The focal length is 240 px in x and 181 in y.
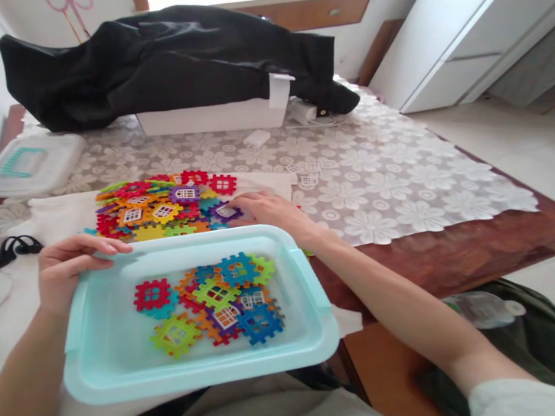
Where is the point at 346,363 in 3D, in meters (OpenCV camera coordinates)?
(0.158, 0.484, 0.586)

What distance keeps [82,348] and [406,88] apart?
100.50 inches

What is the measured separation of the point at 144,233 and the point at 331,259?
0.28 metres

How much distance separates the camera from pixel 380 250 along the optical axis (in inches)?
17.47

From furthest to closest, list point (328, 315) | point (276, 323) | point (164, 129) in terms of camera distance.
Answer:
point (164, 129)
point (276, 323)
point (328, 315)

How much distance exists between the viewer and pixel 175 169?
496 mm

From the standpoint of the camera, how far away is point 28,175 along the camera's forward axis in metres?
0.43

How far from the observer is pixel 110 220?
0.36 meters

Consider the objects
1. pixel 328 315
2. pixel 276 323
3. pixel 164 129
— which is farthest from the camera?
pixel 164 129

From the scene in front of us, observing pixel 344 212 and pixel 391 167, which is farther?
pixel 391 167

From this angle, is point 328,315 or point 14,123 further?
point 14,123

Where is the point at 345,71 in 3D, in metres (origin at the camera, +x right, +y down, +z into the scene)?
(0.535, -1.498, 2.289)

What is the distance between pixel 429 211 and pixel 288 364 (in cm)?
44.4

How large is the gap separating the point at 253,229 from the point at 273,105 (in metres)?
0.39

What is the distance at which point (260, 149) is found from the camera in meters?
0.58

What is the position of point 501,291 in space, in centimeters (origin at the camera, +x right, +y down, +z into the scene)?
(50.6, 26.0, 67.5)

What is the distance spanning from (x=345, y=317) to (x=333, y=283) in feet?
0.20

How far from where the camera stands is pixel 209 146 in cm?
56.0

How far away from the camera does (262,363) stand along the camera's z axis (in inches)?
7.55

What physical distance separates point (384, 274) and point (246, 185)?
29.4 centimetres

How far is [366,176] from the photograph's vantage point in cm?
56.2

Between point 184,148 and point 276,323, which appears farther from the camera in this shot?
point 184,148

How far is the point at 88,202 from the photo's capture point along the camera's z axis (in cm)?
37.6
